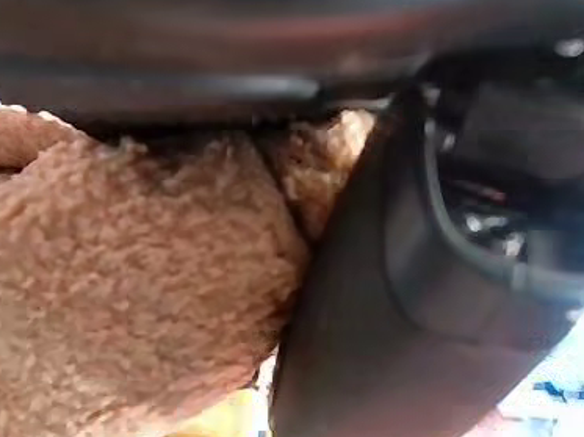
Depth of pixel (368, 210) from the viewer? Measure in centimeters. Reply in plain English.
I'd say 6.7cm.
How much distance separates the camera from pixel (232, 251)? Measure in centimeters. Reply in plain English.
About 7.2cm from the camera.
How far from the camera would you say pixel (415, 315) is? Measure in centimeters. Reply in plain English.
Depth: 6.5cm.
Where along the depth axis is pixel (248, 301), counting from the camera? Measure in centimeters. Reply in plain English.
Somewhere near 7.3cm.
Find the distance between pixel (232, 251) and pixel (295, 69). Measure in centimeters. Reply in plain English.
My estimate is 2.7cm.
